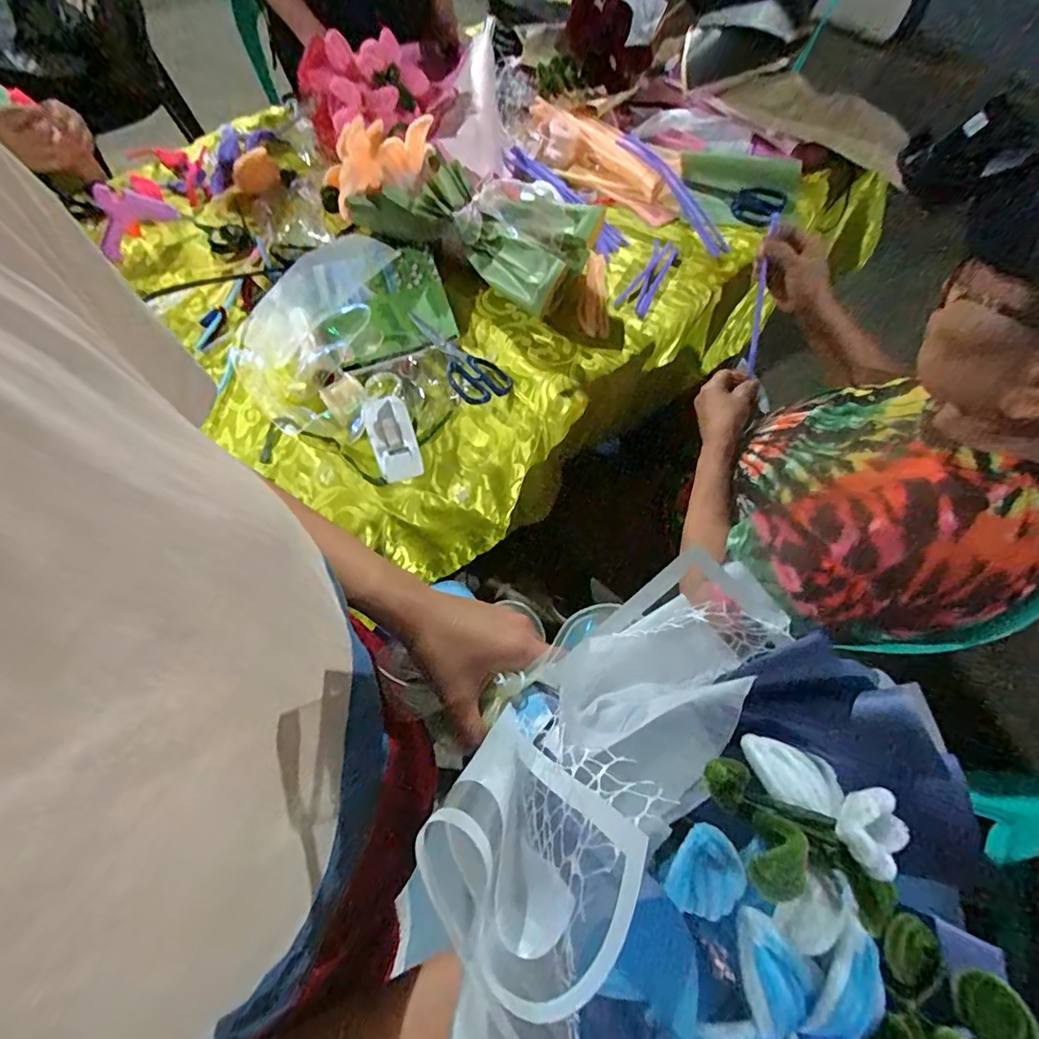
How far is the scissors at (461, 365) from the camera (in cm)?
69.3
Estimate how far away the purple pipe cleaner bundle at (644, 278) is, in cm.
79.3
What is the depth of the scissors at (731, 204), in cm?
86.1
